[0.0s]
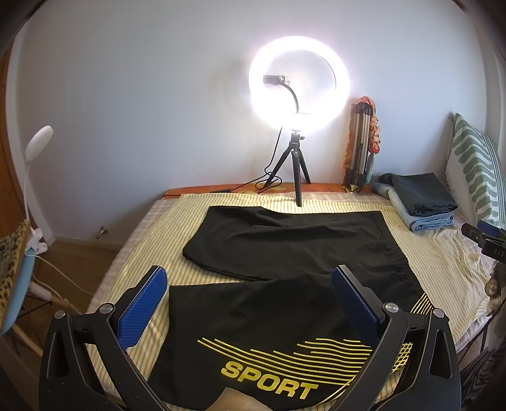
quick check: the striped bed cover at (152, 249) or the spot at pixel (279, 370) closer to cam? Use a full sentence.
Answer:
Between the spot at pixel (279, 370) and the striped bed cover at (152, 249), the nearer to the camera turns out to be the spot at pixel (279, 370).
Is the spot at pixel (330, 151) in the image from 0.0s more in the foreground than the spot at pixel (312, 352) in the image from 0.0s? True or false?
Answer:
false
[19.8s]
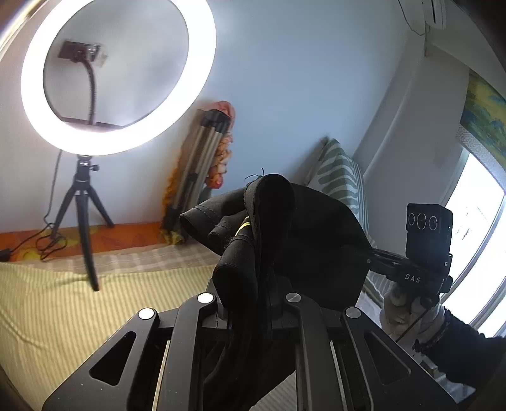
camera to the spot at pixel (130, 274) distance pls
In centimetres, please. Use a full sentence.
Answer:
The distance between the lens and the spot at pixel (130, 274) is 29.0 centimeters.
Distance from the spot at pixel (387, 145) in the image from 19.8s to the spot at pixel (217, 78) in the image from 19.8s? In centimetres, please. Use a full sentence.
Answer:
The vector from the spot at pixel (217, 78) in the image from 19.8s to the spot at pixel (387, 145) in the image from 19.8s has a length of 123.0 centimeters.
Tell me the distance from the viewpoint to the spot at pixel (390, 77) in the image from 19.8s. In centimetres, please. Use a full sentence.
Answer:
The distance between the camera and the spot at pixel (390, 77) in the image from 19.8s comes out to 80.5 centimeters.
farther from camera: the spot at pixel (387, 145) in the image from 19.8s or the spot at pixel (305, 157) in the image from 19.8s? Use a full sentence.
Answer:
Between the spot at pixel (305, 157) in the image from 19.8s and the spot at pixel (387, 145) in the image from 19.8s, the one that lies farther from the camera is the spot at pixel (387, 145) in the image from 19.8s.
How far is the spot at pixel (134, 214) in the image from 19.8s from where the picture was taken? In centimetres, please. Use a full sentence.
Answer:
The estimated depth of the spot at pixel (134, 214) in the image from 19.8s from the camera is 39.5 centimeters.
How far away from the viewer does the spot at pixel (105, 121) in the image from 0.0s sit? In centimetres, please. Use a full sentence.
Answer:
From where the picture was taken, the spot at pixel (105, 121) in the image from 0.0s is about 52.8 centimeters away.
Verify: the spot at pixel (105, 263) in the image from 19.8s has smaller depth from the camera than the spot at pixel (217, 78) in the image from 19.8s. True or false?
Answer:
true
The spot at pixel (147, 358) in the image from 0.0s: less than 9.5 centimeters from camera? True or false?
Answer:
false
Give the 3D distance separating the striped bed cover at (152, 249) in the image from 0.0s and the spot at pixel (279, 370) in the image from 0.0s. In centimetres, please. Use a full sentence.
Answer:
From the striped bed cover at (152, 249) in the image from 0.0s to the spot at pixel (279, 370) in the image from 0.0s it is 35.0 centimeters.
